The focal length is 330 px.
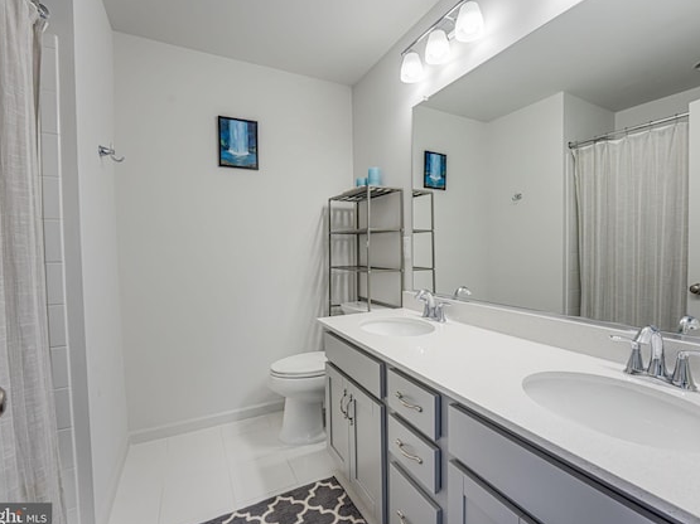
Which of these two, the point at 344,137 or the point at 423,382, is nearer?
the point at 423,382

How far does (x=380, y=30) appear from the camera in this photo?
1.96 metres

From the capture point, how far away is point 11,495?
2.44 feet

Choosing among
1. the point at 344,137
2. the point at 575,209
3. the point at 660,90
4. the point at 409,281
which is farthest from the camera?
the point at 344,137

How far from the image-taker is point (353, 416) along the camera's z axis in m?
1.43

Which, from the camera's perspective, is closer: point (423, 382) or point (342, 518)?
point (423, 382)

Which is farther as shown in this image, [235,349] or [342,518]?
[235,349]

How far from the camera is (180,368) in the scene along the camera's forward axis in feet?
7.26

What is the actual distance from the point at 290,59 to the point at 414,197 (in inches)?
51.5

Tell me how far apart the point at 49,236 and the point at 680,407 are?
1.98 meters

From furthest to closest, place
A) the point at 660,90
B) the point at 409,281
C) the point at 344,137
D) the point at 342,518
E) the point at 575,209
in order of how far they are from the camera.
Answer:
the point at 344,137 → the point at 409,281 → the point at 342,518 → the point at 575,209 → the point at 660,90

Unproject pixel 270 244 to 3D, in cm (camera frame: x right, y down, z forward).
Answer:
(-57, -12, 243)

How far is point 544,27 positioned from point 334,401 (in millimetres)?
1835

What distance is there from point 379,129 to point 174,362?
2081mm

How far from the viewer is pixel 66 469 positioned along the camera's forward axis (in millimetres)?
1268

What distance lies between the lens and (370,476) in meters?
1.31

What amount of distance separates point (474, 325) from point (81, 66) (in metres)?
1.99

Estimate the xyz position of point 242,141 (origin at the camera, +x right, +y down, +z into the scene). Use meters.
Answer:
(-0.73, -0.83, 2.30)

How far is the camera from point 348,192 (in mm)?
2267

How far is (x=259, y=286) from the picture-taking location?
241 centimetres

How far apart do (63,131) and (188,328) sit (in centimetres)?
132

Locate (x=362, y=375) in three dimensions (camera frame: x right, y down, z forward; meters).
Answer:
(0.06, 0.47, 1.34)

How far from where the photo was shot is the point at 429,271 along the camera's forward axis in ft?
6.19
